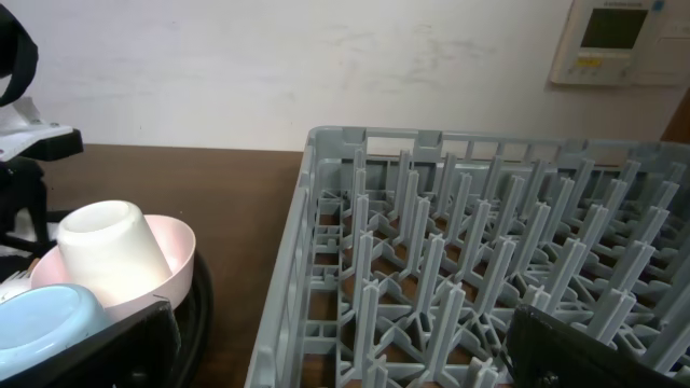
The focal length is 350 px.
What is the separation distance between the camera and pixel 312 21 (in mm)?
518

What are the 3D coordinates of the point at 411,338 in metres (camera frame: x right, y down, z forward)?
(0.055, 0.116, 0.276)

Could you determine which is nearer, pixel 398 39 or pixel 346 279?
pixel 346 279

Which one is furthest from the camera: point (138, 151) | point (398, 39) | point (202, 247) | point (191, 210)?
point (138, 151)

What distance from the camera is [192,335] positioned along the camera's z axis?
0.27 m

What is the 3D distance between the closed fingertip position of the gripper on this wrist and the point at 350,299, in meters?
0.22

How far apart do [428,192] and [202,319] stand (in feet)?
1.00

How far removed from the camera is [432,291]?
0.28m

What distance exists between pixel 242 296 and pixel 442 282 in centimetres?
18.5

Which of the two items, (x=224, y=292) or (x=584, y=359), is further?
(x=224, y=292)

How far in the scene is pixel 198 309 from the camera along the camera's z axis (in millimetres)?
289

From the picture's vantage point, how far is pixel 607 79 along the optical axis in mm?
553

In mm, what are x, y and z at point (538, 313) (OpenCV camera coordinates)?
(48, 29, 84)

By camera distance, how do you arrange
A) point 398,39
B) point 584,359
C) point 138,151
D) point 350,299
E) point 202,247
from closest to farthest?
point 584,359, point 350,299, point 202,247, point 398,39, point 138,151

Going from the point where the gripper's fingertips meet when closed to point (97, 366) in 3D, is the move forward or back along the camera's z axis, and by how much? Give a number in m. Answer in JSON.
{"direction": "back", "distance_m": 0.030}

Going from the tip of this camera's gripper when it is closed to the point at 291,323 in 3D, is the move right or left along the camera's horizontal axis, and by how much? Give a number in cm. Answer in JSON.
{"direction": "left", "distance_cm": 3.1}

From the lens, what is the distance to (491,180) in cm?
41.8

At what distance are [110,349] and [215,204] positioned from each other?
415mm

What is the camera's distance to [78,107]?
1.917ft

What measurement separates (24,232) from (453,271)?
0.42 metres

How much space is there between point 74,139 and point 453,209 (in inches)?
15.47

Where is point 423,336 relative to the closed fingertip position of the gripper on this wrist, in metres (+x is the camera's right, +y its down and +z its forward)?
(0.063, 0.076, 0.174)

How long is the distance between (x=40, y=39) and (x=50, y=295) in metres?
0.53

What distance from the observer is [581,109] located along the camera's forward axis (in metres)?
0.58

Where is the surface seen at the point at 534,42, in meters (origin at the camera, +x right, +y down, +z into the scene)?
(0.294, -0.229, 0.529)

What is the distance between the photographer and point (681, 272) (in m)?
0.33

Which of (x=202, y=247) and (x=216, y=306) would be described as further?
(x=202, y=247)
